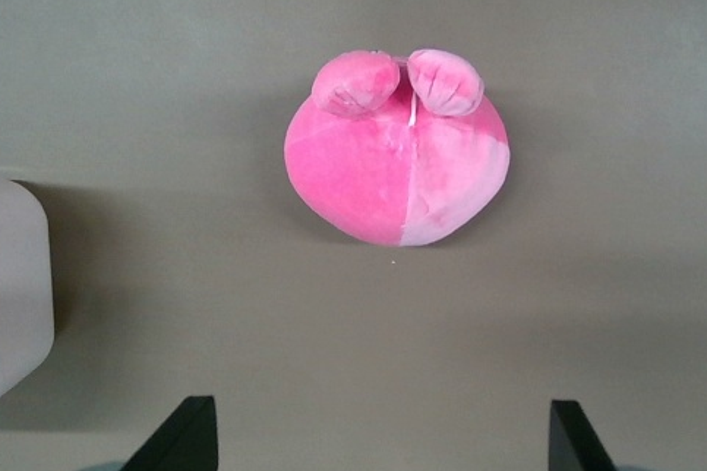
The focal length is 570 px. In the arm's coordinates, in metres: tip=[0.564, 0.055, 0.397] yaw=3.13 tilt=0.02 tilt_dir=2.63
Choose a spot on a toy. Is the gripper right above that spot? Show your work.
Toy: at (398, 163)
Going straight down, the gripper lands at: (403, 238)
Gap right in the picture: about -0.002 m
Gap up in the picture: about 0.062 m
Picture right, in the arm's axes = (cos(yaw), sin(yaw)) = (cos(3.13), sin(3.13)) = (-1.000, 0.012)
Picture up, in the arm's axes = (-sin(yaw), cos(yaw)) = (-0.012, -1.000)
Move = gap right * picture right + gap up * picture up = -0.002 * (-1.000, 0.012) + 0.062 * (-0.012, -1.000) = (0.001, -0.062) m
New position = tip + move = (0.564, 0.055) + (0.001, -0.062) = (0.565, -0.007) m
Length of the move = sqrt(0.001^2 + (-0.062)^2) = 0.062 m
Lined up (within 0.02 m)? 0.062 >= 0.02, so no
